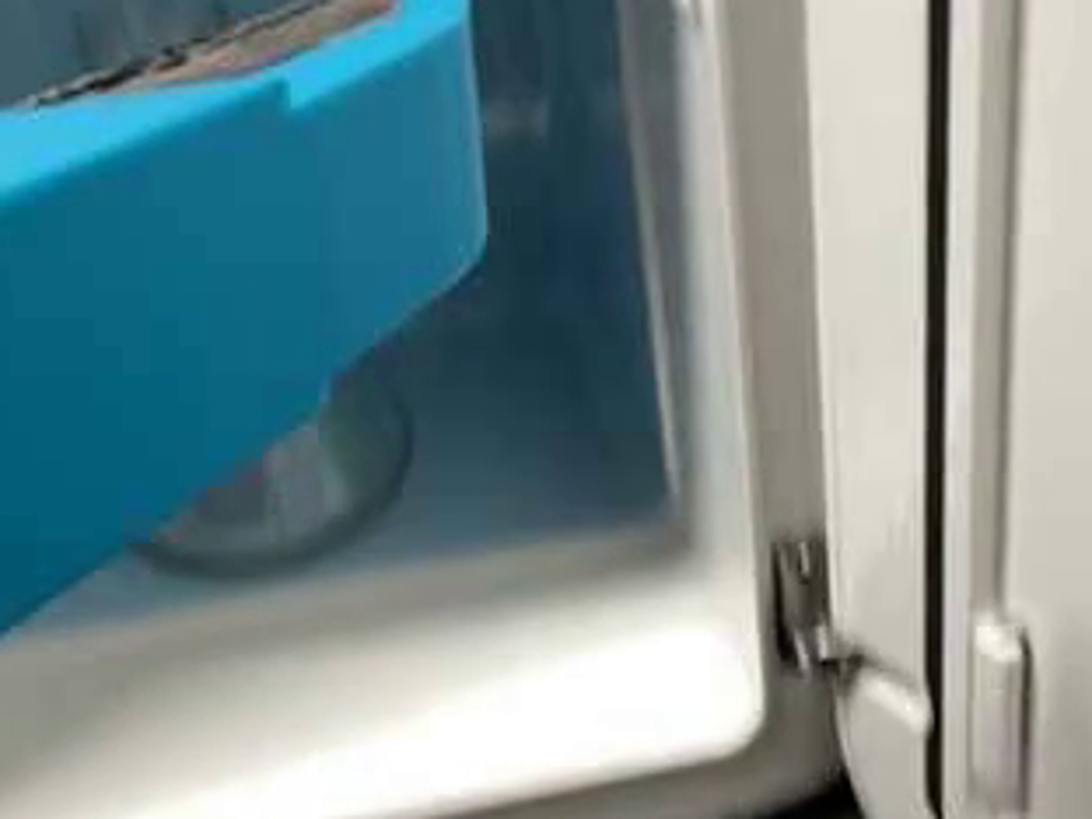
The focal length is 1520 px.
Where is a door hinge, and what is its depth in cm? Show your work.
Position in the image: (813, 649)
Endpoints: (785, 541), (823, 673)
Apparent size = √((823 - 785)² + (673 - 541)²) = 137 px
Actual size ≈ 2.7 cm
Depth = focal length × actual size / apparent size = 1520 × 2.7 / 137 = 30.0 cm
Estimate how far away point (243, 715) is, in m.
0.364
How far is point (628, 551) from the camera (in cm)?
39.5
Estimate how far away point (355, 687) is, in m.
0.367
